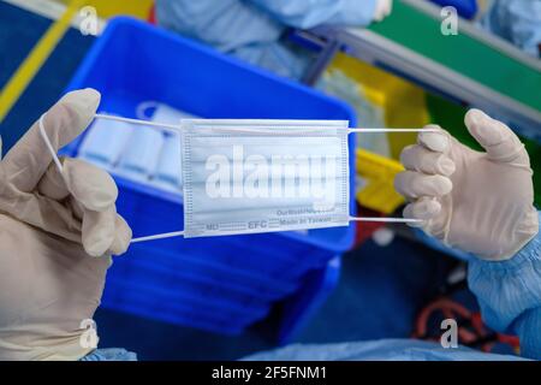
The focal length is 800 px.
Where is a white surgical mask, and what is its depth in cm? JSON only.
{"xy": [260, 176], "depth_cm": 72.8}
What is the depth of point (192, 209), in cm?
71.7
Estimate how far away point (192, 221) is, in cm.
71.9
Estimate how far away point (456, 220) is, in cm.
80.1
